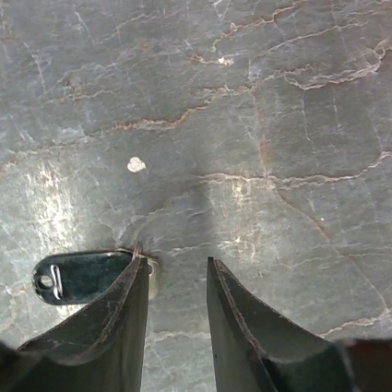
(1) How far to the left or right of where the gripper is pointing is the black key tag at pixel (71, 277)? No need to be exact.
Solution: Left by 5 cm.
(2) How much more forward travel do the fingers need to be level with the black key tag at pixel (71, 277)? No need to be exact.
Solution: 1 cm.
